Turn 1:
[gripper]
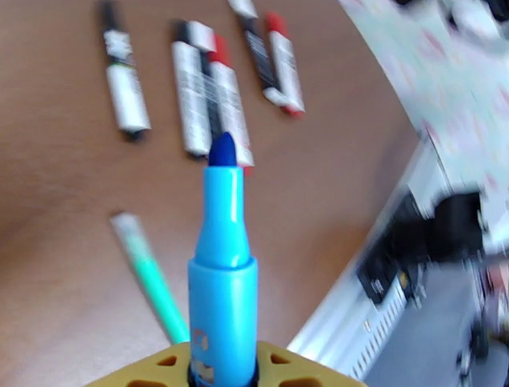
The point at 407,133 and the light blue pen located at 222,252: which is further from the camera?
point at 407,133
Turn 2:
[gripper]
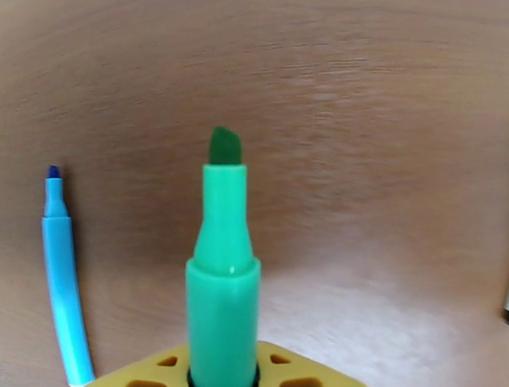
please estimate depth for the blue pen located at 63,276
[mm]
141
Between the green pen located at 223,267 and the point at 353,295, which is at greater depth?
point at 353,295
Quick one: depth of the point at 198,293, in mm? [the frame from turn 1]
67
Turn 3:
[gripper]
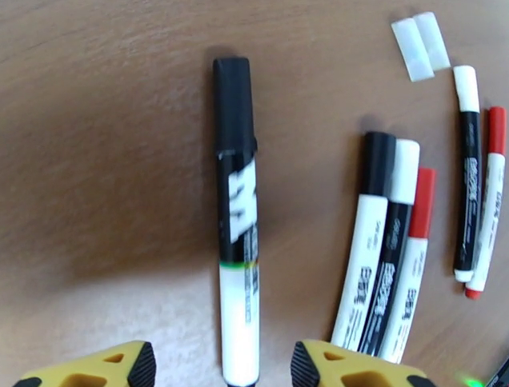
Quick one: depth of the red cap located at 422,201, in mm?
163
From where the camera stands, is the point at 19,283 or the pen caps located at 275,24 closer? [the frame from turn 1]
point at 19,283
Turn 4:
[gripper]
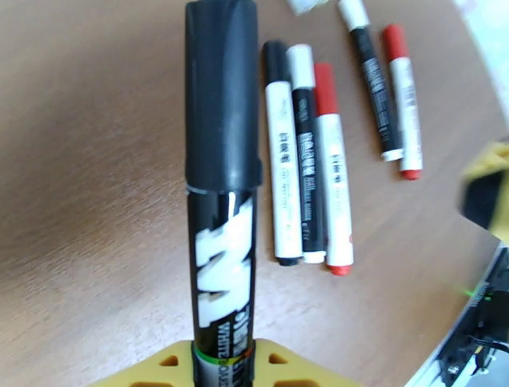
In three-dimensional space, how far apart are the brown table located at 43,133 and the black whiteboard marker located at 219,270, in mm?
149
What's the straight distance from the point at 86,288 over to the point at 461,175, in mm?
355
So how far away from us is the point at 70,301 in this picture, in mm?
158
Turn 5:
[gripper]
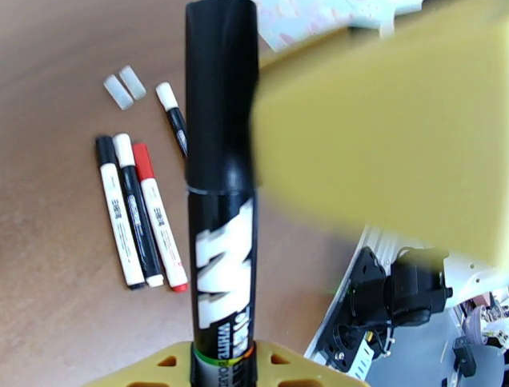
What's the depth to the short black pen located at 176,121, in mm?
352
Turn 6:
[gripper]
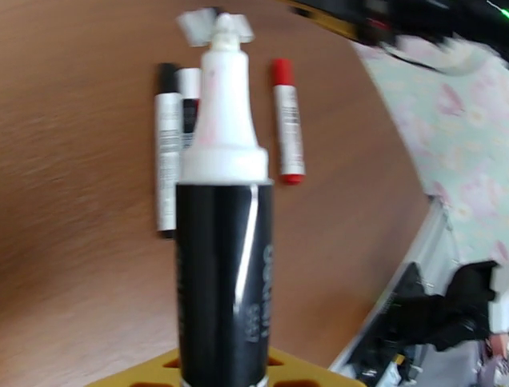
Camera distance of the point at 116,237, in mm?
212
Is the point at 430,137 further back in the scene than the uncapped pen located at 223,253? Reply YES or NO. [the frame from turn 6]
YES.
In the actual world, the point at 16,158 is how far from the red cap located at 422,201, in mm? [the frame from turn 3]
193
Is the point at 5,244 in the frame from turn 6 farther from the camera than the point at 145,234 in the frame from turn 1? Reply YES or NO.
NO.
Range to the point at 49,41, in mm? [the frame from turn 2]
154
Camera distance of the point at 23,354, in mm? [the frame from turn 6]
150
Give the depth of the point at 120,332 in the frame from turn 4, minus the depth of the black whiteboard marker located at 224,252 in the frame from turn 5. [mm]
101
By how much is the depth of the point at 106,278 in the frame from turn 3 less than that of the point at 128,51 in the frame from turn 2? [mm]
31
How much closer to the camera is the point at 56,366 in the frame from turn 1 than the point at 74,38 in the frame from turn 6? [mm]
43
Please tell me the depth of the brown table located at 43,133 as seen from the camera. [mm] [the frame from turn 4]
158
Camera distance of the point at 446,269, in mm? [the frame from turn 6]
532
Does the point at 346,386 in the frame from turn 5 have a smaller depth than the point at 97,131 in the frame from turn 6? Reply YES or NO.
YES.
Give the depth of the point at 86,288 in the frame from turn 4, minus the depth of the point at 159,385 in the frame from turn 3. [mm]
29
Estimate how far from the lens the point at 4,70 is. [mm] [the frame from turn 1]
195
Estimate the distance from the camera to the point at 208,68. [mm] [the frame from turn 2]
155
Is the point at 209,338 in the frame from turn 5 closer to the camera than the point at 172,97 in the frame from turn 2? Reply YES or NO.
YES.
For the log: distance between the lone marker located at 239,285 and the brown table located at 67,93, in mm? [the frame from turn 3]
102
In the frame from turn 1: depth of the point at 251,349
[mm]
69
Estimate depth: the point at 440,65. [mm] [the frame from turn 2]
157
